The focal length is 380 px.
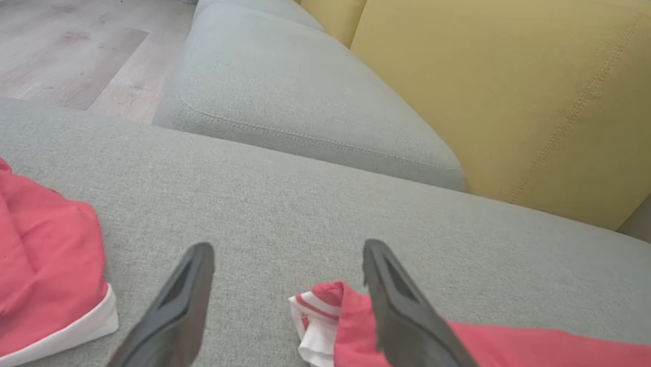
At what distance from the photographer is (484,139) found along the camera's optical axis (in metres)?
0.78

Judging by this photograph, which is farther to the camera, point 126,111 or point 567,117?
point 126,111

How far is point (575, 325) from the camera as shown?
11.98 inches

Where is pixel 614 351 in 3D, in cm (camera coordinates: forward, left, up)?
(26.5, -19.8, -11.5)

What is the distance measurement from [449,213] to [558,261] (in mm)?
114

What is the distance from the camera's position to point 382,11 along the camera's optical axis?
4.504ft

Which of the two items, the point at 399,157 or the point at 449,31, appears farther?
the point at 449,31

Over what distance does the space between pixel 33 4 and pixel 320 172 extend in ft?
7.61

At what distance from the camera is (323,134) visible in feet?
2.04

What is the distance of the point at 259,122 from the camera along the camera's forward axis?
1.928ft

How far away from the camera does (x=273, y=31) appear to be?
1094 millimetres

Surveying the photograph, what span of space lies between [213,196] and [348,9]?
1547 millimetres

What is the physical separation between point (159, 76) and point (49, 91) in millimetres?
483

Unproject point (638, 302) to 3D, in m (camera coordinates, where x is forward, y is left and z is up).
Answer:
(0.381, -0.303, -0.115)

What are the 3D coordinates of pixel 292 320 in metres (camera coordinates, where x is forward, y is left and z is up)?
(0.216, 0.019, -0.080)

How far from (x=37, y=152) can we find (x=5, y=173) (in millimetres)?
97

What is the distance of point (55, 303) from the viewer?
0.16m

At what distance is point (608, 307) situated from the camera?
34.7 cm

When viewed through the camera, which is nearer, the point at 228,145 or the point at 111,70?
the point at 228,145

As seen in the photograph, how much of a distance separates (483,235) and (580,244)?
16.5 cm

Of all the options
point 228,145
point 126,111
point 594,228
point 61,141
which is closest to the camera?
point 61,141

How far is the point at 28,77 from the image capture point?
1.19 m

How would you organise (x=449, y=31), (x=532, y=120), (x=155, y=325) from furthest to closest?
(x=449, y=31) > (x=532, y=120) > (x=155, y=325)
